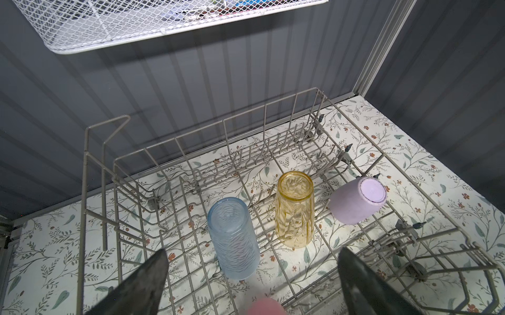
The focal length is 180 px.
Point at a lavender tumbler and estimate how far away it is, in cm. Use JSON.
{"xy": [358, 199], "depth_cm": 32.3}
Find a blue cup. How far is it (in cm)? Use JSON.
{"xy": [228, 219], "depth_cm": 26.9}
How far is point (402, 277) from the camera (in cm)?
37.2
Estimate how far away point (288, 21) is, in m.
0.41
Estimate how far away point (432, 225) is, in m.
0.43
